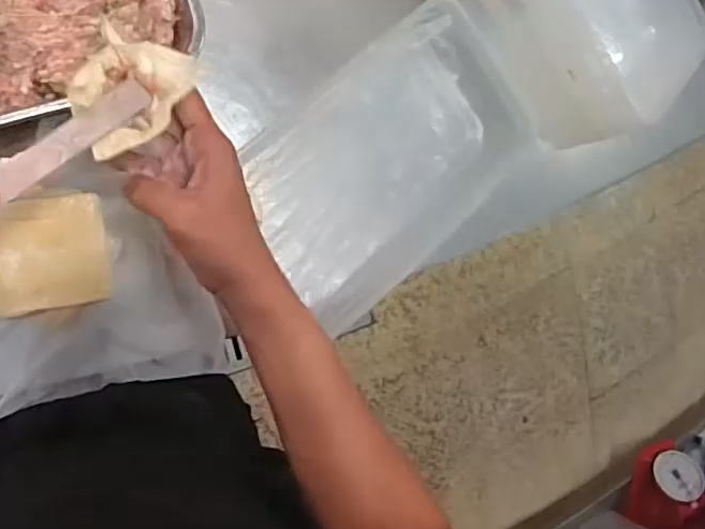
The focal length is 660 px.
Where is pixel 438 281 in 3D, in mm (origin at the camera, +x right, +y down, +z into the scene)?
(224, 48, 1689)

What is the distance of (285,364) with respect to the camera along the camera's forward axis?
398 mm

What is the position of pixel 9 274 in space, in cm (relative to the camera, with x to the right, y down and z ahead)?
(-24.4, 1.3, 43.0)

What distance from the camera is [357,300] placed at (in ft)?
1.95

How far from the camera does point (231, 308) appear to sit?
0.39m

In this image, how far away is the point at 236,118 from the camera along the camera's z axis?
1.809 feet

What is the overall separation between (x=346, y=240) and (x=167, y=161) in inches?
8.64

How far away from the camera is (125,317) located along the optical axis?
1.721ft

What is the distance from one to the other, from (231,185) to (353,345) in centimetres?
129.7

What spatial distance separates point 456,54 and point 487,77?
0.04m

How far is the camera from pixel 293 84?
23.17 inches

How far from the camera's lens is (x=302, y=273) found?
1.887 ft

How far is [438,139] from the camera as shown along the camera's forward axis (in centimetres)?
63.9

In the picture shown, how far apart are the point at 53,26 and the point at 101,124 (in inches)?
6.14

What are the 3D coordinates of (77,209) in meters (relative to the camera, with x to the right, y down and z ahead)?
(-0.197, -0.038, 0.445)

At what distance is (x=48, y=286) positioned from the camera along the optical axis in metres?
0.44
